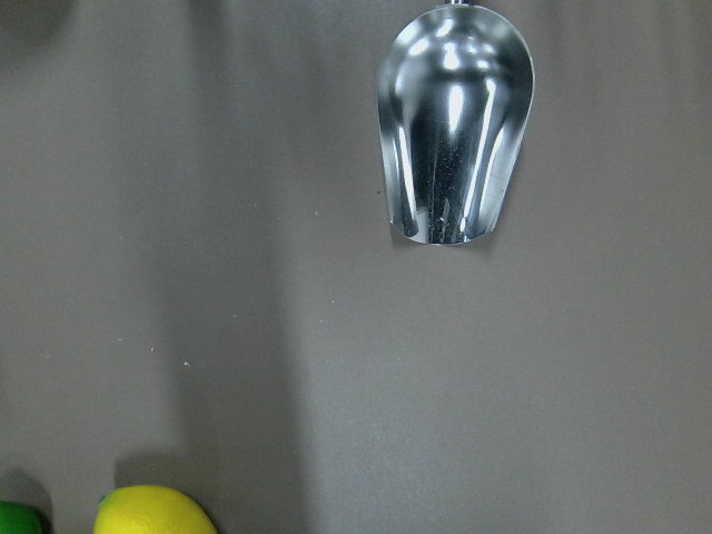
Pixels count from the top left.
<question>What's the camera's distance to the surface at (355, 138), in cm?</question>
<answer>About 35.7 centimetres.</answer>
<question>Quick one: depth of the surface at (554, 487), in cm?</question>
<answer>36.5 centimetres or so.</answer>
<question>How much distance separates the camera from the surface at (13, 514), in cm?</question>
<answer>It's about 35.1 centimetres away.</answer>
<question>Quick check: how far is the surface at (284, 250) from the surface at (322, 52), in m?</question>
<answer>Roughly 0.139 metres in a straight line.</answer>
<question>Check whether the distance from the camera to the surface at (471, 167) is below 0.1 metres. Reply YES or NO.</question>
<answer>NO</answer>
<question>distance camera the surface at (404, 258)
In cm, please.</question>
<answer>36.0 centimetres.</answer>
